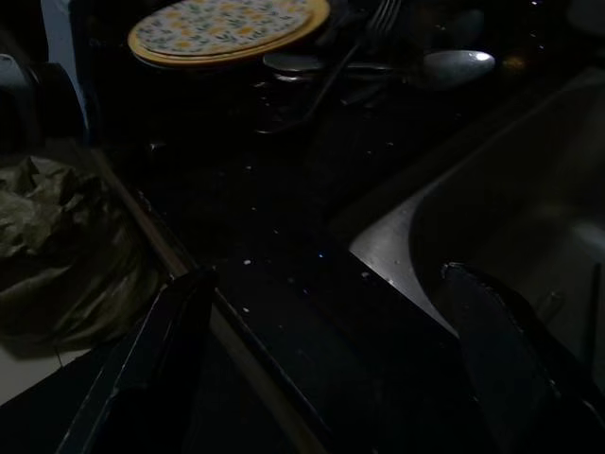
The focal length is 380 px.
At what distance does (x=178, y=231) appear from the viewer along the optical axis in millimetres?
226

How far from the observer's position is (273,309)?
0.181 metres

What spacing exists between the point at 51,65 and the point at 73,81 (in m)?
0.016

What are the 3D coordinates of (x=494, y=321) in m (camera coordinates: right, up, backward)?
(0.042, -0.022, -0.083)

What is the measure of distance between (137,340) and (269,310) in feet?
0.368

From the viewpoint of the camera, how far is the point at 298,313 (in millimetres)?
178

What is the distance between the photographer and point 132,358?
0.224 feet

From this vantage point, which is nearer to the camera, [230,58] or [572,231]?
[230,58]

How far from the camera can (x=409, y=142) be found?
0.275 metres

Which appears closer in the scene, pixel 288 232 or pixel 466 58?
pixel 288 232

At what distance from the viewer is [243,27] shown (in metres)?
0.384

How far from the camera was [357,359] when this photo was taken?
0.522 ft

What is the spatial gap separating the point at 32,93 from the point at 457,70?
313 mm

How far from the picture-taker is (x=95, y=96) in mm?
248

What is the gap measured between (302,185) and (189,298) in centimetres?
16.9

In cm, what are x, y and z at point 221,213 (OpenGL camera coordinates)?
(-5.0, 0.3, -23.4)

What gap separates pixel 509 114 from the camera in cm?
30.5

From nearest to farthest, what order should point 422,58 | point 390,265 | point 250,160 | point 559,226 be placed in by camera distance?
point 390,265 < point 250,160 < point 422,58 < point 559,226

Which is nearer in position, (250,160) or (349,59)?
(250,160)

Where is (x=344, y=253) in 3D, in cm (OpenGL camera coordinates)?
(2.2, -1.9, -20.3)

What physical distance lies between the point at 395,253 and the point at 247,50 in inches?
9.51

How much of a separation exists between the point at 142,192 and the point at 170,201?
0.080ft

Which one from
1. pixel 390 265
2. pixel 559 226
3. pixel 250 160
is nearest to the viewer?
pixel 390 265
